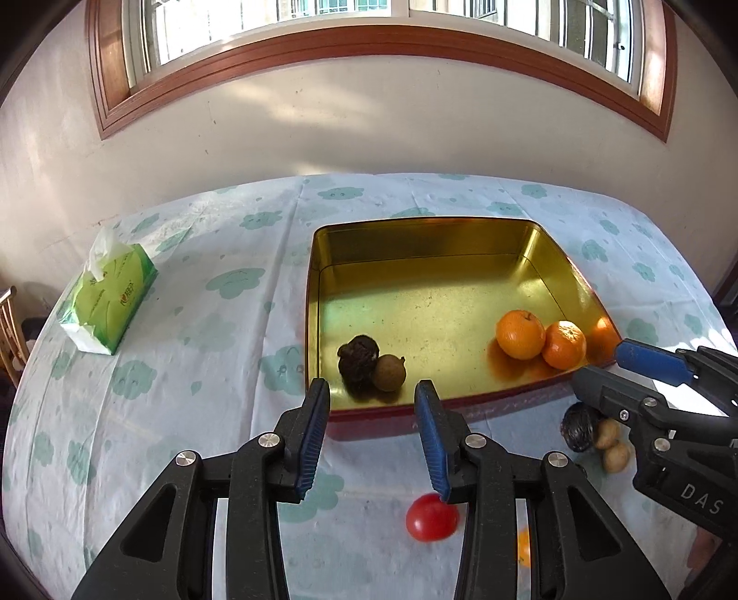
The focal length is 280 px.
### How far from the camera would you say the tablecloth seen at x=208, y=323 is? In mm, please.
About 244 mm.

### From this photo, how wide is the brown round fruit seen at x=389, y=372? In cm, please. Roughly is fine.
Looks like 2 cm.

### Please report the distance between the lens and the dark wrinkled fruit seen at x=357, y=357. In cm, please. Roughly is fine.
18 cm or so.

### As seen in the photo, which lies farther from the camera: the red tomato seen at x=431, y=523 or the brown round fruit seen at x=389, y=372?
The brown round fruit, I'd say.

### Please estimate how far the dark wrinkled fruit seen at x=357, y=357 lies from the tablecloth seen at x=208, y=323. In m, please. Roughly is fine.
Approximately 0.16 m.

